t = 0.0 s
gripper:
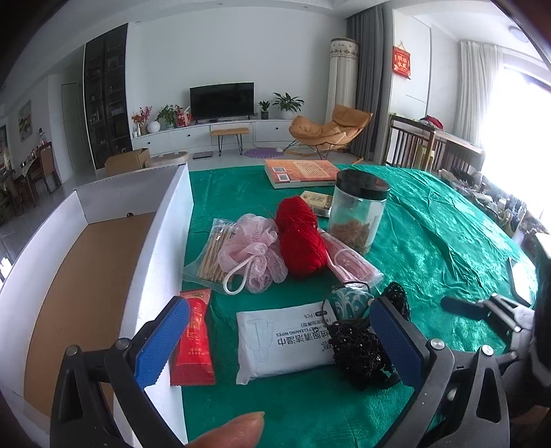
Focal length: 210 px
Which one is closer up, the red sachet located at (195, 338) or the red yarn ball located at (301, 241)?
red sachet
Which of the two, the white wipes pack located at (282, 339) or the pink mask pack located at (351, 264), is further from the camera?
pink mask pack
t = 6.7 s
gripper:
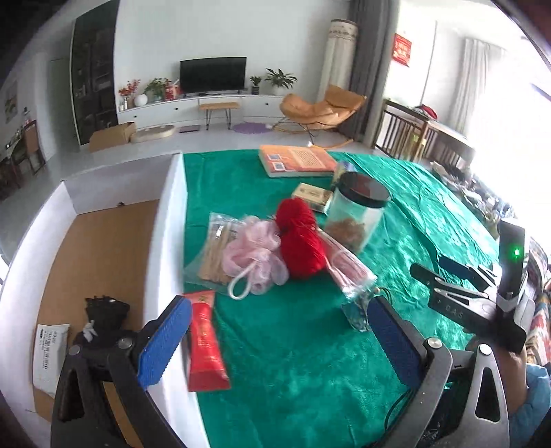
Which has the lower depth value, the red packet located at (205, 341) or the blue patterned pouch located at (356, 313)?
red packet
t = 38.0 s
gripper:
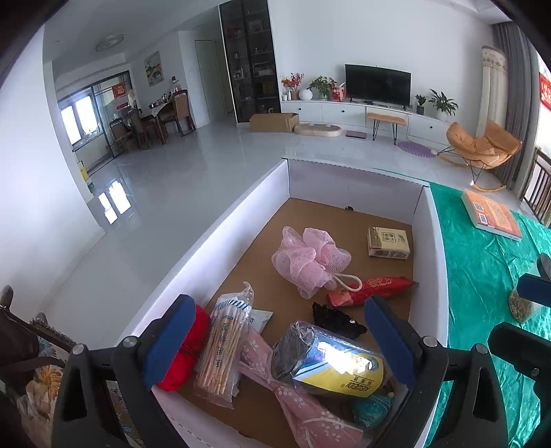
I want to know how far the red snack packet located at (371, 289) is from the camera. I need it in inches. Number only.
11.1
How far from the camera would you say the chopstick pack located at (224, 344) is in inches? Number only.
8.1
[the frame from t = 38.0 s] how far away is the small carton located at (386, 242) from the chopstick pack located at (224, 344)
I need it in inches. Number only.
12.0
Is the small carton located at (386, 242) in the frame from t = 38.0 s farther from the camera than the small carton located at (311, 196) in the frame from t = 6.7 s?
No.
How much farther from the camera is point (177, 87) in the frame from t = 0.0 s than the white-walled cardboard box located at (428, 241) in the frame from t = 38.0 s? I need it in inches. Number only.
71.1
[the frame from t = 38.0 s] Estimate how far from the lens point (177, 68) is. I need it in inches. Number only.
106.6
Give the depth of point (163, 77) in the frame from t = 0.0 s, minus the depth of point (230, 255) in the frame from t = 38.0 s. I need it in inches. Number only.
62.0
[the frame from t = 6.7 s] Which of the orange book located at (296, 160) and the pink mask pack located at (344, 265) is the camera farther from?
orange book
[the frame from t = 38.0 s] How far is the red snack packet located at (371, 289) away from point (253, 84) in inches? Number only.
129.1
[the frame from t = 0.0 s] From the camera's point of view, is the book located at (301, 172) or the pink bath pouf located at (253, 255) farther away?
book
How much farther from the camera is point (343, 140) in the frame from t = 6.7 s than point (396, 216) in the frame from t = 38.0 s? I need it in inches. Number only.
75.7
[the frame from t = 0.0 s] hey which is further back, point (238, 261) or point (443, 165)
point (443, 165)
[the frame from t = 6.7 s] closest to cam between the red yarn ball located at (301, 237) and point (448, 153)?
red yarn ball located at (301, 237)
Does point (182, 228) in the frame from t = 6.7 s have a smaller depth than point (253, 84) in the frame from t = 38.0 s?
Yes.
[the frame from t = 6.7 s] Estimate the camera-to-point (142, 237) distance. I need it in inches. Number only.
12.5
